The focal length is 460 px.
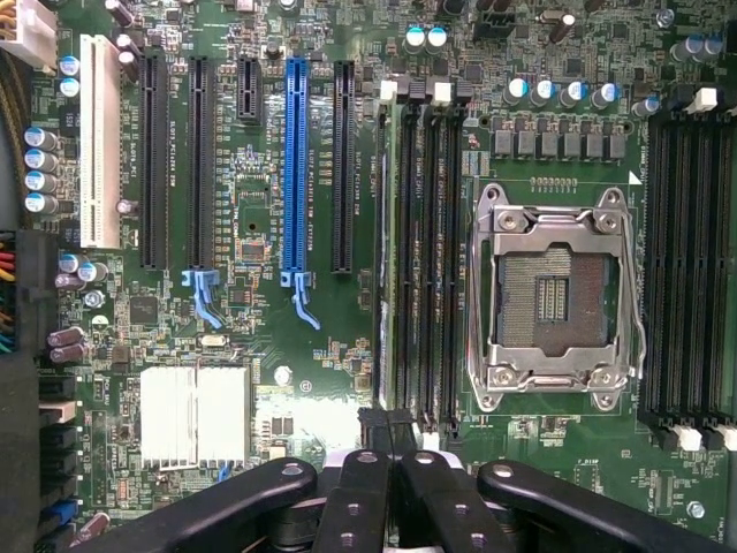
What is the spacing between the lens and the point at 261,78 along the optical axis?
20.0 cm

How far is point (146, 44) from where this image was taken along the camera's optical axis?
0.197m

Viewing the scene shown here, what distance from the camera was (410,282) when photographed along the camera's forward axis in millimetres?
204

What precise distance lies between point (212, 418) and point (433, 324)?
105mm

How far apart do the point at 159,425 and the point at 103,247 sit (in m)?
0.079

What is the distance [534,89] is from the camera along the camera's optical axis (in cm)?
20.0

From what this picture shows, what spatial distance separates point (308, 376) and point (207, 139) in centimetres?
11.4

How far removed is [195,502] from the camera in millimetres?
86

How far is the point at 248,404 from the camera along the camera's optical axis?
0.661 feet

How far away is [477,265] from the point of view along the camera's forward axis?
205 millimetres

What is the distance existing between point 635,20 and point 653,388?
6.73 inches

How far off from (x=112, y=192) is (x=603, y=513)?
0.671 feet

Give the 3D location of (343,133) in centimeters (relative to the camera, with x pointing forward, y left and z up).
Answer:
(20.0, 1.0, 6.6)

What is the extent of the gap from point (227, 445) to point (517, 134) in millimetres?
188

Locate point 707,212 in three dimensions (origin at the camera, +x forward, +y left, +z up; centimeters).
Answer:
(20.9, -15.8, 3.2)

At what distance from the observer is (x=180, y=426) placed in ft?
0.636

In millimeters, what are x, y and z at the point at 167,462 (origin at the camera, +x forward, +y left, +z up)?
(197, 88, -79)

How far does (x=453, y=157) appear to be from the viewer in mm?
203
